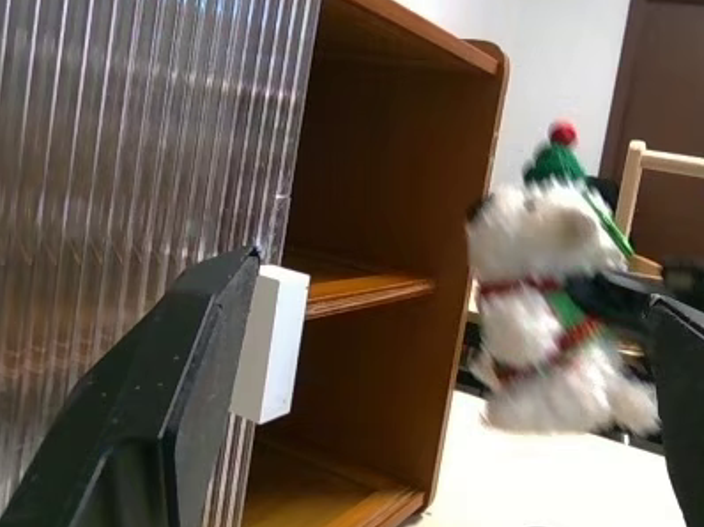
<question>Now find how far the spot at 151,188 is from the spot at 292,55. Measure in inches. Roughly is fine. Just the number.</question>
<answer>3</answer>
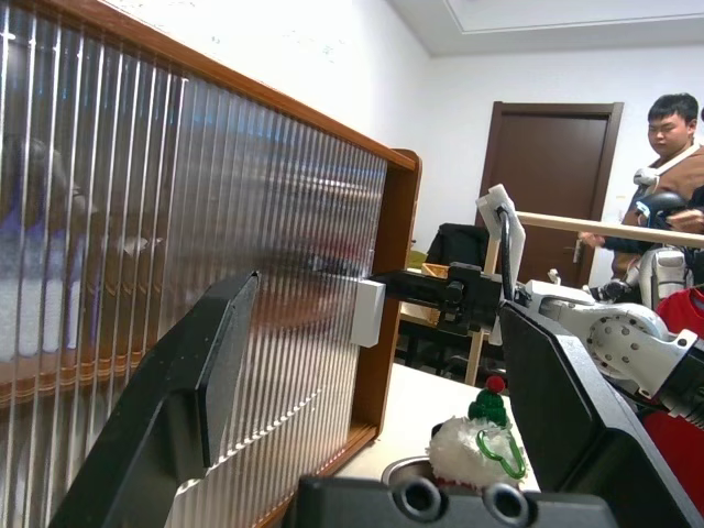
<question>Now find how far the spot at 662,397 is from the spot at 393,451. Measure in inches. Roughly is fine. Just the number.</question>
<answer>11</answer>
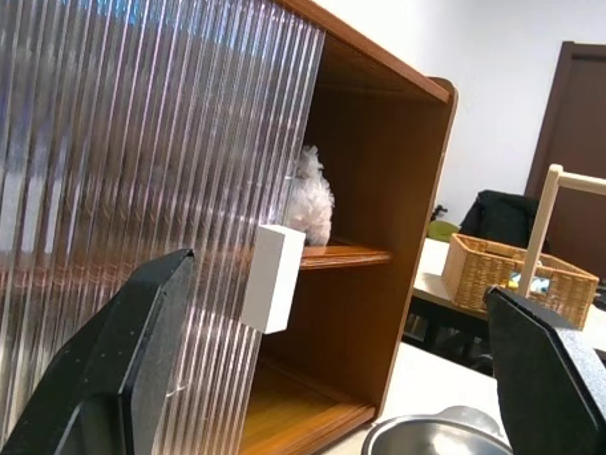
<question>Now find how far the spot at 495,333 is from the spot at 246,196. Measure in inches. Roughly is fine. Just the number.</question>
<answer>8</answer>
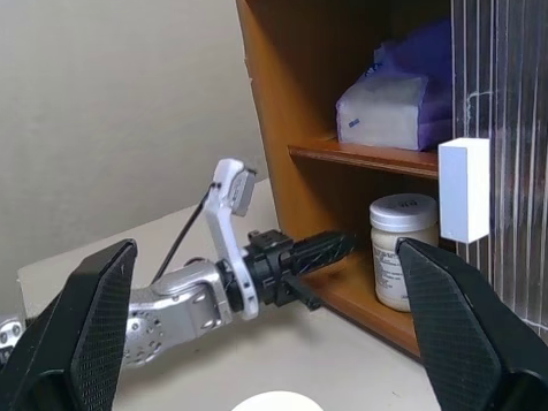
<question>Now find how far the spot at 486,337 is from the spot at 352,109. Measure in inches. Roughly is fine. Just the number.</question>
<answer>12</answer>
